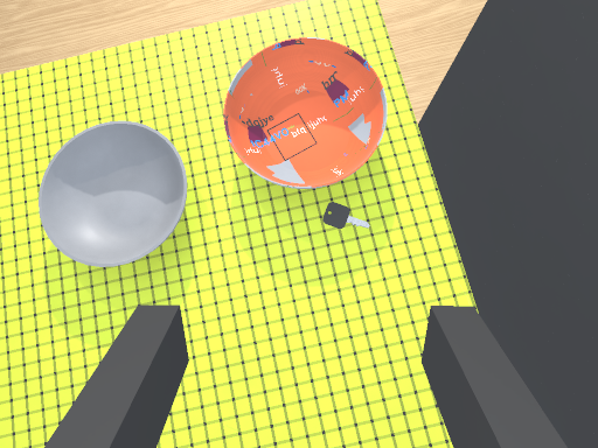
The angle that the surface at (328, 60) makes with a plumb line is 31°.
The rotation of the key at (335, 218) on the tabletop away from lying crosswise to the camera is 21°.
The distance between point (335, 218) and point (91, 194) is 266mm.
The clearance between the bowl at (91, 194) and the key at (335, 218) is 139mm.
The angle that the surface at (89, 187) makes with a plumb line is 59°.
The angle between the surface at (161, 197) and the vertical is 85°.
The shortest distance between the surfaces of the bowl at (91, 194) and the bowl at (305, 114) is 52mm.
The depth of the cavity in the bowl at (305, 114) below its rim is 46mm.
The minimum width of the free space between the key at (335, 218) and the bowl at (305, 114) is 26mm.
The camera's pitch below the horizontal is 78°.
